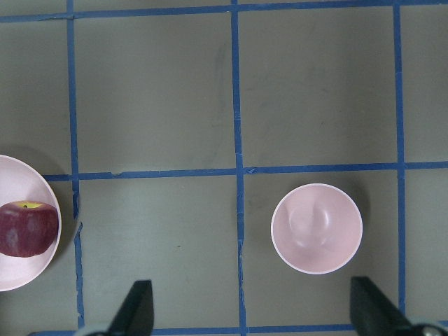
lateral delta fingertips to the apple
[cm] left: 26.2
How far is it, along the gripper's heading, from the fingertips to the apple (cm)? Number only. 24.3
